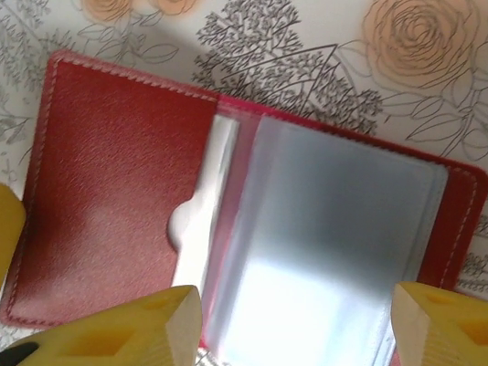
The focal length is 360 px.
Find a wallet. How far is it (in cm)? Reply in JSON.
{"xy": [333, 214], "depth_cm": 12.2}
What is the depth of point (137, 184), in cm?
13.6
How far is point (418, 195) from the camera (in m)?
0.113
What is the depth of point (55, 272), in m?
0.139
